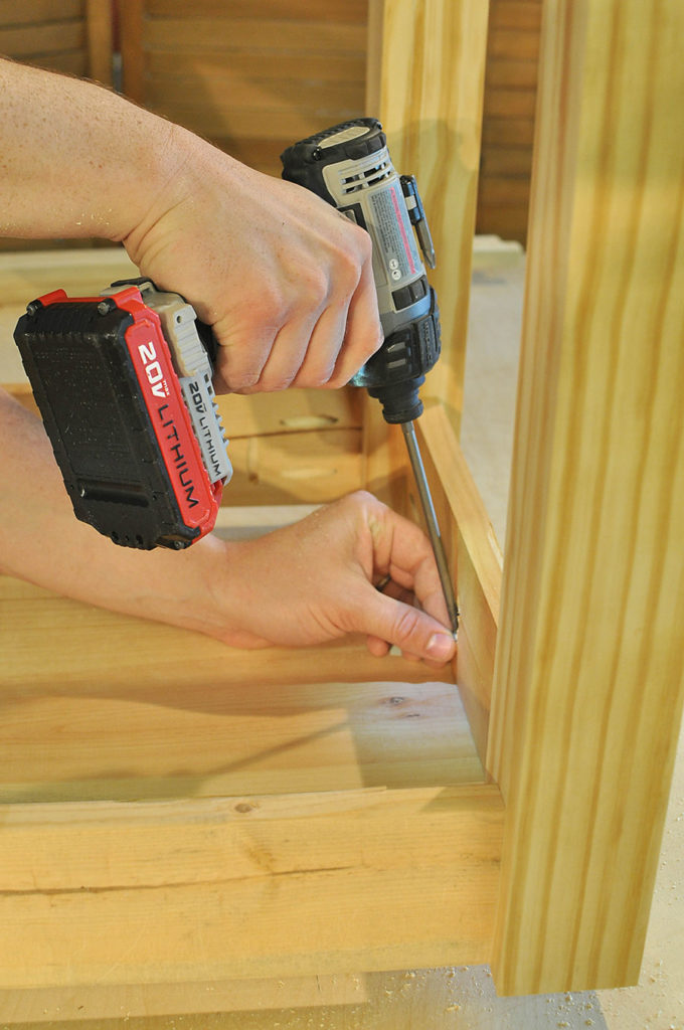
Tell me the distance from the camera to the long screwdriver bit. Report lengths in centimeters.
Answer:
approximately 80.2 centimeters
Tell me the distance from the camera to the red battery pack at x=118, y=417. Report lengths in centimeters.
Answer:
approximately 58.9 centimeters
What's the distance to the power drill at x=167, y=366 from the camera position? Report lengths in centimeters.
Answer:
approximately 59.1 centimeters
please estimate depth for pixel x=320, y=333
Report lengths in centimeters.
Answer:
approximately 64.3 centimeters
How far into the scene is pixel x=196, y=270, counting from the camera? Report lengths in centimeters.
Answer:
approximately 59.4 centimeters
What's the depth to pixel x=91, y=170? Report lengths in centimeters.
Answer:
approximately 56.2 centimeters
